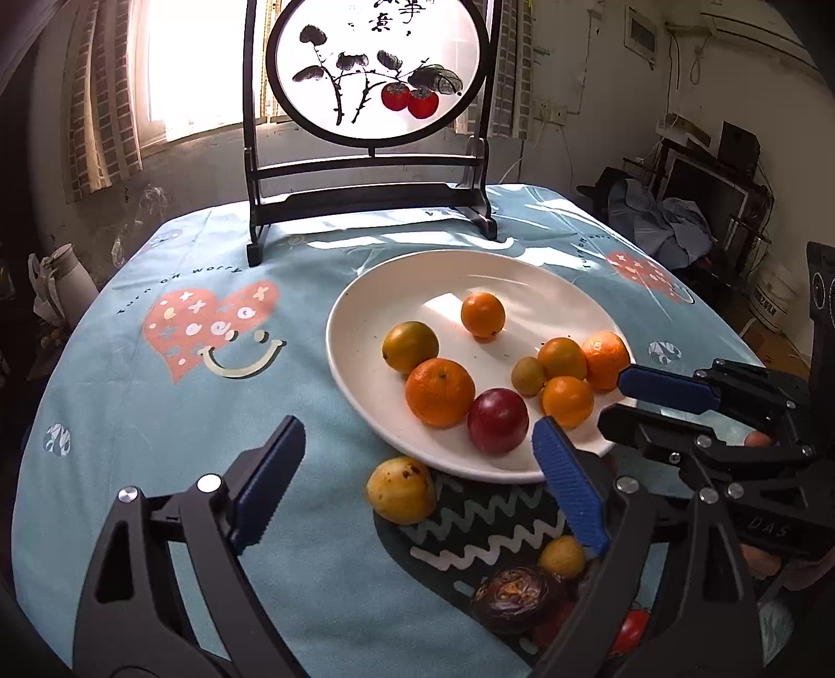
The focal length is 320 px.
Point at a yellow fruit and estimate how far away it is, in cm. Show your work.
Position in the image: (410, 344)
Edges: (385, 360), (432, 331)
Size in pixels = √((432 - 385)² + (360 - 331)²) = 55 px
Actual size ≈ 3.9 cm
Depth = focal length · actual size / size in pixels = 320 · 3.9 / 55 = 22.7 cm
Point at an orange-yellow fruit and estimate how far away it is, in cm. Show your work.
Position in the image: (439, 387)
Edges: (424, 423), (454, 362)
Size in pixels = √((454 - 424)² + (423 - 362)²) = 68 px
Actual size ≈ 4.3 cm
Depth = focal length · actual size / size in pixels = 320 · 4.3 / 68 = 20.2 cm
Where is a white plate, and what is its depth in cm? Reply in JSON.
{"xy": [424, 286], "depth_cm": 32.3}
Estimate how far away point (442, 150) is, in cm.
100.5
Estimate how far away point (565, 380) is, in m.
0.204
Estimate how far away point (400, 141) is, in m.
0.393
